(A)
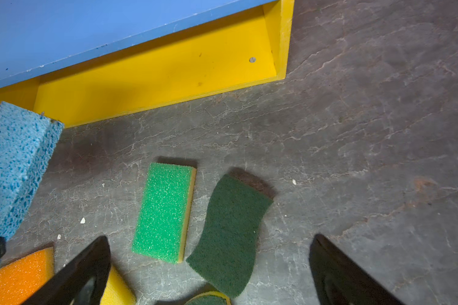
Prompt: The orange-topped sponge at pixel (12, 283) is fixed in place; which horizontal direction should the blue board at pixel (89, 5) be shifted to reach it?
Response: Left

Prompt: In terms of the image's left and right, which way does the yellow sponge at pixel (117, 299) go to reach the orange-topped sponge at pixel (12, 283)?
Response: Left

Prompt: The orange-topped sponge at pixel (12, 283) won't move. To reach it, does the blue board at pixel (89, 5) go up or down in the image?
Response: Down

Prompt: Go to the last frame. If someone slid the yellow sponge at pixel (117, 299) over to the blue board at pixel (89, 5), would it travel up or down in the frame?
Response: Up

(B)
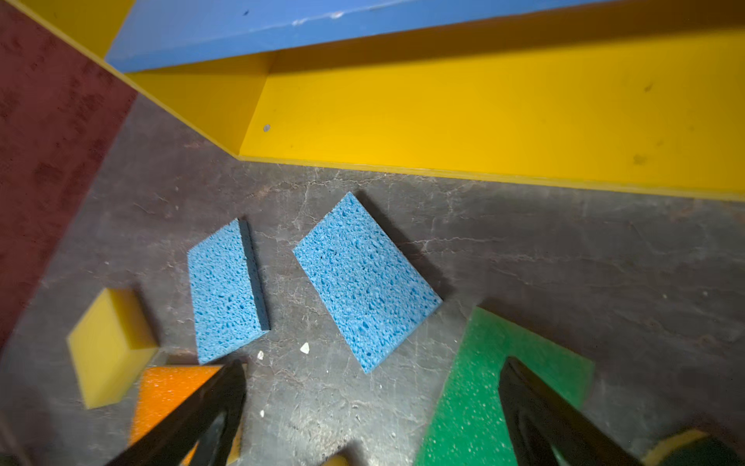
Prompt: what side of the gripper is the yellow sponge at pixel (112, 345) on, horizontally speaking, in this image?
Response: Left

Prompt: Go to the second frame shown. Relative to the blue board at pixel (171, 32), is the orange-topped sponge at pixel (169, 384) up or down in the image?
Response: Down

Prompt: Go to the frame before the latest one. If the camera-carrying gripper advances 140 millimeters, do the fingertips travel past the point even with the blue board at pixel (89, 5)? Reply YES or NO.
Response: NO

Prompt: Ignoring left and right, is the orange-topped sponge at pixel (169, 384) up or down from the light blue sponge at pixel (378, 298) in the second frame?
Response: Down

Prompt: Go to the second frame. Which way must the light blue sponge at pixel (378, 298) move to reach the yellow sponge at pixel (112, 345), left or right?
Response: Left

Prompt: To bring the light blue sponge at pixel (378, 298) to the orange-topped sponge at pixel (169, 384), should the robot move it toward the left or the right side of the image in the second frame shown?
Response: Left

